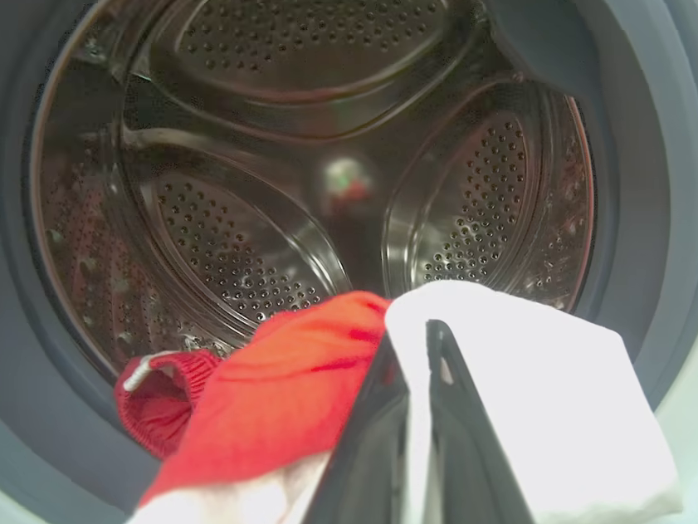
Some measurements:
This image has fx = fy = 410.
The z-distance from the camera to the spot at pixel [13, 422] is 7.6 in.
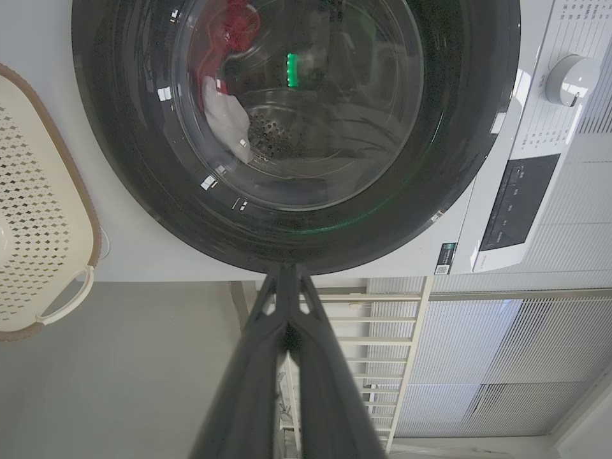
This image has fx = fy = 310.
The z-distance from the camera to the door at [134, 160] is 14.2 in.
